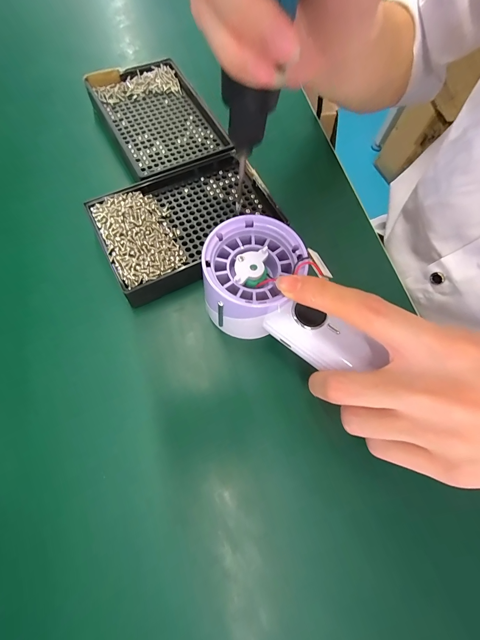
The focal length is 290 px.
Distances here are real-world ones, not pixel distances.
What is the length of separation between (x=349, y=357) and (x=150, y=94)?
307 mm

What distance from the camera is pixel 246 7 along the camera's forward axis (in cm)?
10.7

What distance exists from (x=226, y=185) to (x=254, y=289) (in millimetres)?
121

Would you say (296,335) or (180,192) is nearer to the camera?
(296,335)

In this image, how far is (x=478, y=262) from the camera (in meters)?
0.232

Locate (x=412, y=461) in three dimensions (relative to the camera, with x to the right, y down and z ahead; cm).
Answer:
(8.9, 7.3, 15.0)

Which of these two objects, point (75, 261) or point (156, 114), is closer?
point (156, 114)

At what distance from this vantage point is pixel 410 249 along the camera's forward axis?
28.8cm

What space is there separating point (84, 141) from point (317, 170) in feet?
1.485

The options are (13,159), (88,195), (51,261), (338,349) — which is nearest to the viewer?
(338,349)

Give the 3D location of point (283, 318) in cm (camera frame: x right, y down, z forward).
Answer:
(2.7, -0.1, 17.8)

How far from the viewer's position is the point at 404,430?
14.5cm

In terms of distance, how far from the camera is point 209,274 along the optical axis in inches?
6.68

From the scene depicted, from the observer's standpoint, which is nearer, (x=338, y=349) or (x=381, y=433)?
(x=381, y=433)

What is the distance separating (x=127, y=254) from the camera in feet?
0.672

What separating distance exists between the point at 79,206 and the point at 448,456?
2.097 feet

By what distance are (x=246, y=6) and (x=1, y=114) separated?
0.484 metres

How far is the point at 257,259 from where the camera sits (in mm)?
184

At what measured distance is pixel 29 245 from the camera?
0.462 m

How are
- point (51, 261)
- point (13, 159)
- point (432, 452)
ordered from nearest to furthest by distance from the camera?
point (432, 452), point (13, 159), point (51, 261)

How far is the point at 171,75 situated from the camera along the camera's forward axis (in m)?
0.289

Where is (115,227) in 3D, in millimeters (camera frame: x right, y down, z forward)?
(-91, -67, 212)

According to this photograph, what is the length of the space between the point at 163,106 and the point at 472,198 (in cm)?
28.0
